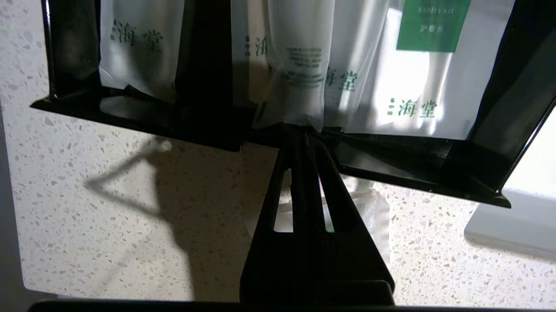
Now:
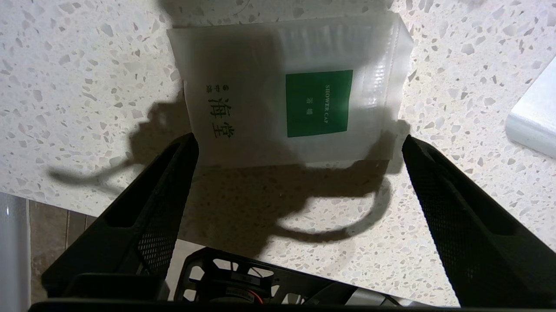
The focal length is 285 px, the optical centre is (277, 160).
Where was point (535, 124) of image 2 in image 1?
[484, 234]
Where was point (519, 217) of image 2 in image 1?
[494, 291]
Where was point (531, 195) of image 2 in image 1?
[497, 276]
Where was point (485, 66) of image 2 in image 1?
[440, 207]
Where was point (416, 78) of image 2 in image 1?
[396, 218]
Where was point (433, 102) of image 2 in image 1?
[411, 230]
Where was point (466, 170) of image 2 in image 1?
[445, 265]
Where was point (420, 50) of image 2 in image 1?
[395, 204]
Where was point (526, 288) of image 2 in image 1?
on the gripper
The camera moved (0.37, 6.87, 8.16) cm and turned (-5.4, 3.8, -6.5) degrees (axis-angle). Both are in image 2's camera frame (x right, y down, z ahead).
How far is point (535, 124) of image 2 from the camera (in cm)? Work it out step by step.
Same point in image 1: (484, 234)
Lens distortion: small
With the camera's turn undone = (484, 234) rotated by (5.4, -3.8, 6.5) degrees = (445, 224)
Parallax in y = 224 - 124 = 100 px
Pixels from centre = 224 - 160 = 64 px
Depth = (focal length × move down - pixels from centre × move ahead) / parallax = (285 × 6.87 - 64 × 8.16) / 100 = (1957.95 - 522.24) / 100 = 1435.71 / 100 = 14.4 cm
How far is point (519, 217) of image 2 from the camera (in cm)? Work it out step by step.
Same point in image 1: (494, 291)
Lens distortion: small
With the camera's turn undone = (494, 291) rotated by (5.4, -3.8, 6.5) degrees = (445, 275)
Parallax in x = 445 - 519 = -74 px
Pixels from centre = 445 - 277 = 168 px
Depth = (focal length × move right - pixels from centre × move ahead) / parallax = (285 × 0.37 - 168 × 8.16) / (-74) = (105.45 - 1370.88) / (-74) = -1265.43 / (-74) = 17.1 cm
